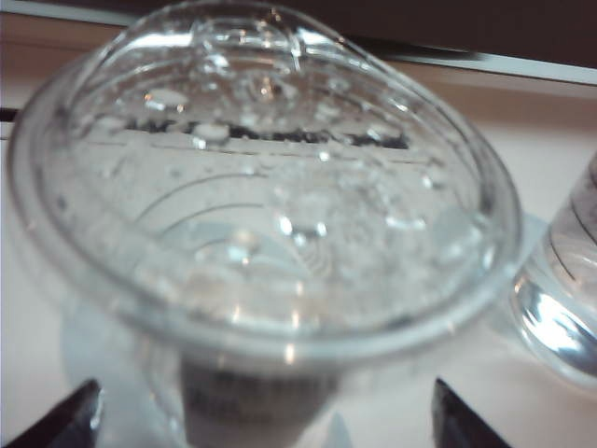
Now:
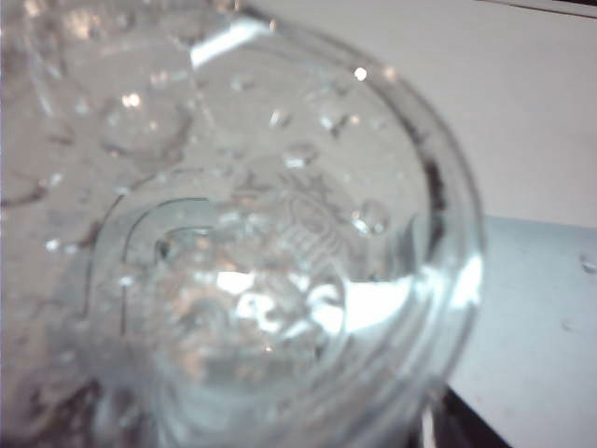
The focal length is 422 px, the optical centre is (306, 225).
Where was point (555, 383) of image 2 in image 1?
out of view
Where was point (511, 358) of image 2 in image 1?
out of view
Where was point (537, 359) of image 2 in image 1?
out of view
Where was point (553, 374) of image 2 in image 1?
out of view
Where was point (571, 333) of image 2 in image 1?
out of view
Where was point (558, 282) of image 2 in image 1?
out of view
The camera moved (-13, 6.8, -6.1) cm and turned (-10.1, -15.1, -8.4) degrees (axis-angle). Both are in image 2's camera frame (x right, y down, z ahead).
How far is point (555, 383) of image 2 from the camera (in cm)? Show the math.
Match in image 1: out of view, so can't triangulate
Depth by eye: about 14.3 cm
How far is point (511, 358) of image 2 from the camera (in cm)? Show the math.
Match in image 1: out of view, so can't triangulate
Depth by eye: about 14.6 cm
